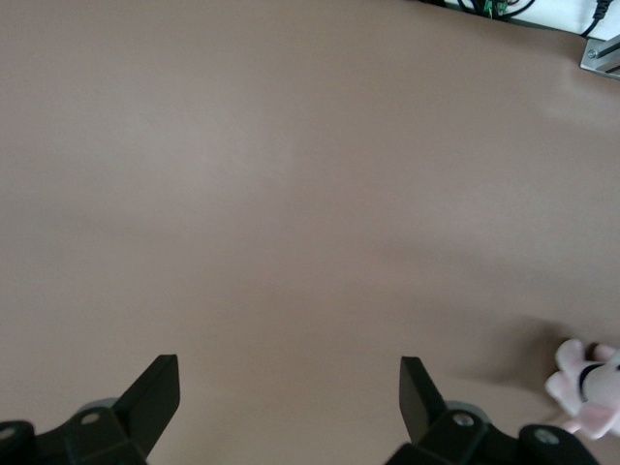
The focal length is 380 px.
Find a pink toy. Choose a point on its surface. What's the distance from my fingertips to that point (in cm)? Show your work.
Where the fingertips would meet: at (289, 378), depth ≈ 16.4 cm
Pink toy: at (584, 387), depth ≈ 50.9 cm
Ahead = object depth - fingertip depth = 50.9 - 16.4 = 34.5 cm
Right of the fingertips ≈ 38.1 cm
Down from the fingertips ≈ 14.3 cm
Distance = √(ahead² + right² + down²) = √(34.5² + 38.1² + 14.3²) = 53.4 cm
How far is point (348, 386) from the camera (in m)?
0.61
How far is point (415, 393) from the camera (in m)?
0.12
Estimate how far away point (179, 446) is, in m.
0.63
